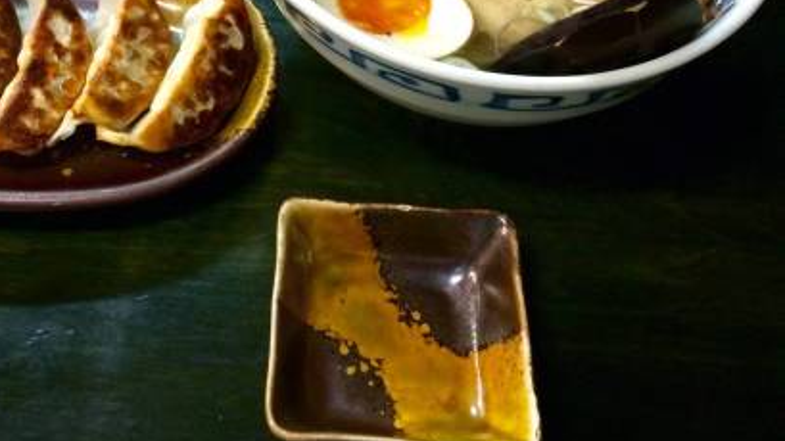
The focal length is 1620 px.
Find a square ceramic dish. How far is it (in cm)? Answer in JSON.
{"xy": [400, 330], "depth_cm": 58.5}
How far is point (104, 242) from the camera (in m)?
0.609
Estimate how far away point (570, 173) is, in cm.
63.8
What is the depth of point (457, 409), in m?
0.566
